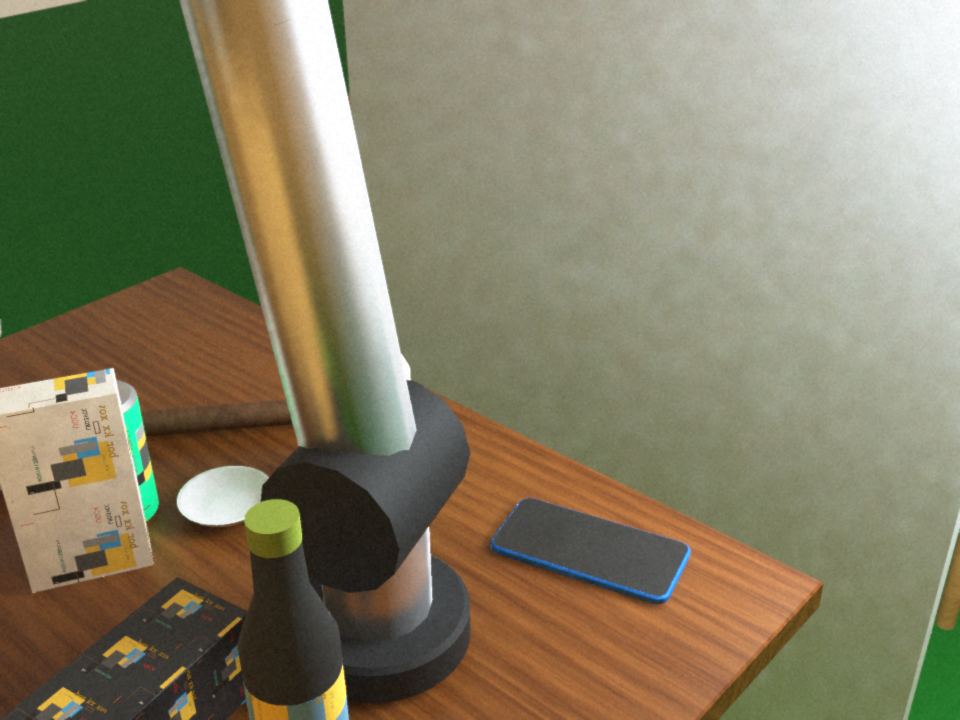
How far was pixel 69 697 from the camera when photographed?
706 mm

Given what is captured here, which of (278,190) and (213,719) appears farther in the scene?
(213,719)

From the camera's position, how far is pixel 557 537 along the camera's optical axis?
93.2 cm

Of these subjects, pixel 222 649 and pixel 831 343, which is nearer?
pixel 222 649

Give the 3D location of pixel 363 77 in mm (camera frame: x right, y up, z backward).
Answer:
(-158, 383, -1500)

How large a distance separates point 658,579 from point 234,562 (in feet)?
1.145

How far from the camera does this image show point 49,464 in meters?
0.841

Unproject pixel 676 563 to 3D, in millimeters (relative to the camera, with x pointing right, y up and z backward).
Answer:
(160, -166, -902)

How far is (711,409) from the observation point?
131.5 cm

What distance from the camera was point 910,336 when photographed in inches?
43.40

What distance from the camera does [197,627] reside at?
0.757 m

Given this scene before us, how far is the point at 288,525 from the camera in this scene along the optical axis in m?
0.602

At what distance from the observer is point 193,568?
91.6 cm

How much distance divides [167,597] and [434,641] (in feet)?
0.629

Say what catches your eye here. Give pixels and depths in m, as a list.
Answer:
- bowl (221,495): 0.993 m
- bottle (287,627): 0.626 m

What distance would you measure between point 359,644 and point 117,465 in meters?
0.240

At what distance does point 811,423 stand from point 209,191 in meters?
2.394

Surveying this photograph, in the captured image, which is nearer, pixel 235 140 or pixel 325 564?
pixel 235 140
